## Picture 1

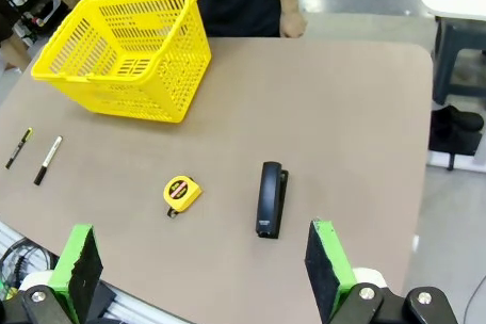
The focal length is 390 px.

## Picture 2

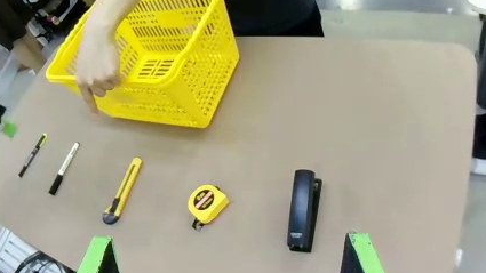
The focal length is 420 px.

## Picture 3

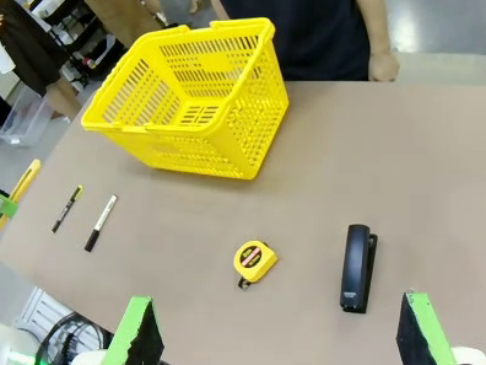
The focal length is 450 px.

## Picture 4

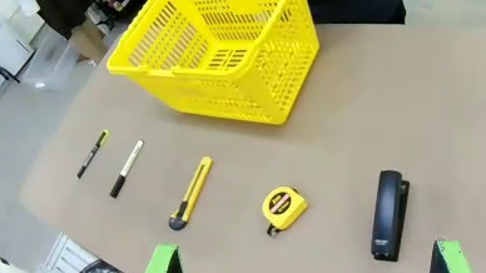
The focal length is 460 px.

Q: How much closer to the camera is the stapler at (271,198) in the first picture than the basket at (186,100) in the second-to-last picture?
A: 428 millimetres
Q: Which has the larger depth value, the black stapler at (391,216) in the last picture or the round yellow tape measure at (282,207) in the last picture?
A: The round yellow tape measure
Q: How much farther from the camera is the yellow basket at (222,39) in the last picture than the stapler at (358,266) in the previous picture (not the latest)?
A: 420 millimetres
